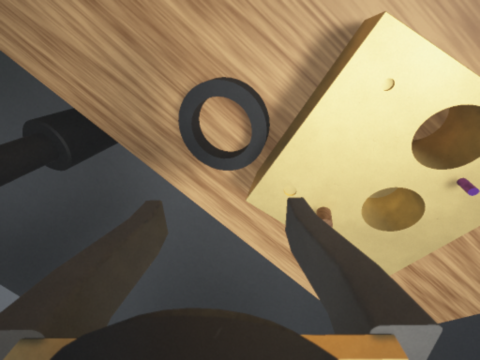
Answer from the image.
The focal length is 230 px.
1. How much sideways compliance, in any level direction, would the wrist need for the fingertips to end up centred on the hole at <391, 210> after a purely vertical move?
5.6 inches.
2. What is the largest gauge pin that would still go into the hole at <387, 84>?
0.3 inches.
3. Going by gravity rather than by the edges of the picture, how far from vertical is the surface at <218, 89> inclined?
90°.
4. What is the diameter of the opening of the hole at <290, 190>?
0.5 inches.
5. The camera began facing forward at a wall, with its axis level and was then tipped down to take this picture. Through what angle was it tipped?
56°.
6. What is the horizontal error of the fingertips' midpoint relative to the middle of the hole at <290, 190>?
2.5 inches.
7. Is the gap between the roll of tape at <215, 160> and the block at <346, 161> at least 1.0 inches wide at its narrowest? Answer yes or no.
No.
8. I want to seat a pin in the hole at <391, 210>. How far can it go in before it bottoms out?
2.4 inches.
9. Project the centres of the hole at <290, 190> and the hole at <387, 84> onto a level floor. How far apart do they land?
4.8 inches.
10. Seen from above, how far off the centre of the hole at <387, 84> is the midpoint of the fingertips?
4.1 inches.
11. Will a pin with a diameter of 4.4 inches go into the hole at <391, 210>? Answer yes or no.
No.
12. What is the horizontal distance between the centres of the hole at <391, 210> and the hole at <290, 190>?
3.8 inches.
